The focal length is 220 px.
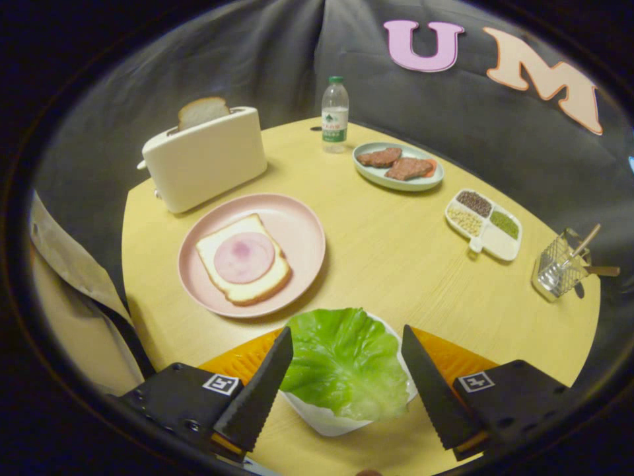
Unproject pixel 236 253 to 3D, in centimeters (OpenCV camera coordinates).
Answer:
(-9.9, 2.0, 25.1)

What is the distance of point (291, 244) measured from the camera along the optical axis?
284mm

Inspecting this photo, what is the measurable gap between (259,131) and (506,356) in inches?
21.93

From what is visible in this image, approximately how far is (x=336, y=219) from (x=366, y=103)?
0.65m

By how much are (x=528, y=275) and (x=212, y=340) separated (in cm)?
47.3

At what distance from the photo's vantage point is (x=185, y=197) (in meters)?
0.33

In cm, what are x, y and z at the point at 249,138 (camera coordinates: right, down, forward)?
(-12.6, -20.1, 33.5)

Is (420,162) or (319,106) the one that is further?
(319,106)

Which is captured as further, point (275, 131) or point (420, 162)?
point (275, 131)

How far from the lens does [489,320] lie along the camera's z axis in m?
0.19

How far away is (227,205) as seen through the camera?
0.32m

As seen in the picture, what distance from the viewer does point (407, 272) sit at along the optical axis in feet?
0.84

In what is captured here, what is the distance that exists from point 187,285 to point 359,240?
23.8cm

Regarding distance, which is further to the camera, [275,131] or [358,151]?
[275,131]

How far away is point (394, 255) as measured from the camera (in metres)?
0.28

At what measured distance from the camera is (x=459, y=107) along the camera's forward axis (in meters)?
0.39

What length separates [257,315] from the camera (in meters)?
0.20
